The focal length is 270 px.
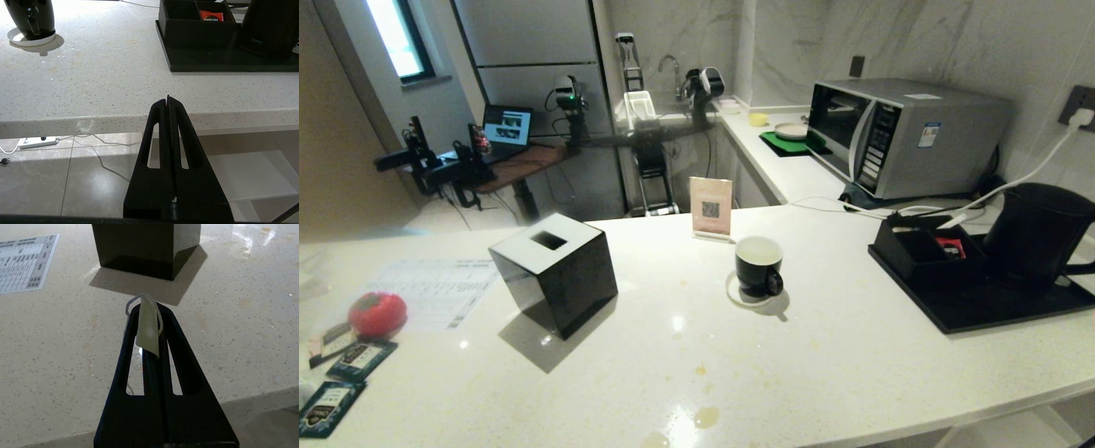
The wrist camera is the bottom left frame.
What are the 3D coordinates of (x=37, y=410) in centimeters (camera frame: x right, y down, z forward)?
(-10.6, 7.1, 25.3)

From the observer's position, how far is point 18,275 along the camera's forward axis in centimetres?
43.4

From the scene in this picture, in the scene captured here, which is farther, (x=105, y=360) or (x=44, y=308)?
(x=44, y=308)

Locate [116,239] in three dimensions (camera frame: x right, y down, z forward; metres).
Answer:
(-0.049, -0.141, 0.389)

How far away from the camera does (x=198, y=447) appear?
6.7cm

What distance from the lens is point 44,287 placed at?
1.324 feet

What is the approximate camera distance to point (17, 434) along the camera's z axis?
0.777ft

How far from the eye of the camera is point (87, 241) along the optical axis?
515 mm

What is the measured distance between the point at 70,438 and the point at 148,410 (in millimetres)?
187

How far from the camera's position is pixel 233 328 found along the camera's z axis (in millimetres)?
324

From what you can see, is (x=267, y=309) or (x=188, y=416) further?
(x=267, y=309)

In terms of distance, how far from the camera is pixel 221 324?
0.33 metres

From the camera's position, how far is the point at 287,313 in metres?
0.34

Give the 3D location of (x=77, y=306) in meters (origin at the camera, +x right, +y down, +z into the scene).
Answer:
(-0.100, -0.040, 0.365)

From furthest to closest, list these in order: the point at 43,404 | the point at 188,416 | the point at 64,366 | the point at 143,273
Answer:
the point at 143,273, the point at 64,366, the point at 43,404, the point at 188,416

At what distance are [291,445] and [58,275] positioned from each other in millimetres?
1125

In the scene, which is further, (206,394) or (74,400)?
(74,400)

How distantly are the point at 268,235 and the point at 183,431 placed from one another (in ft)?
1.65

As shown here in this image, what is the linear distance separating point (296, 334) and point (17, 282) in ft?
1.30

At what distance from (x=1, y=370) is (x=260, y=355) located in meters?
0.28

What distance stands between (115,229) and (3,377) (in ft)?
0.80

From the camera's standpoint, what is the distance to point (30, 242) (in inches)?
20.90

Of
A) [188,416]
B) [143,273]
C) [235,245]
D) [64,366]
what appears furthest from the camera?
[235,245]
